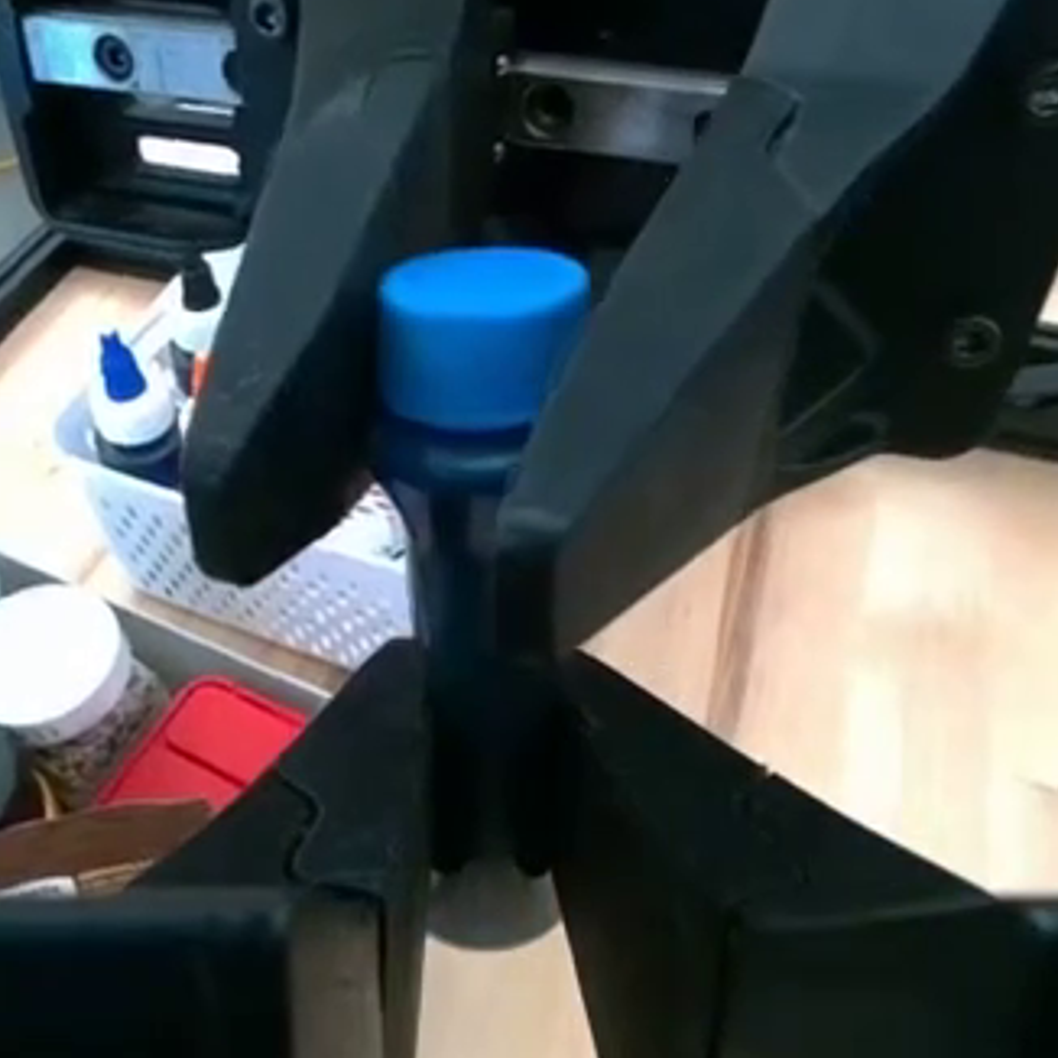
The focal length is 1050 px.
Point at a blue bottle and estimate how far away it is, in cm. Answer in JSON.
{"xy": [488, 306], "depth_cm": 7.5}
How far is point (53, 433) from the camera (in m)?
0.368
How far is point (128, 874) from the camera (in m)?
0.239
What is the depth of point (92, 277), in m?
0.585
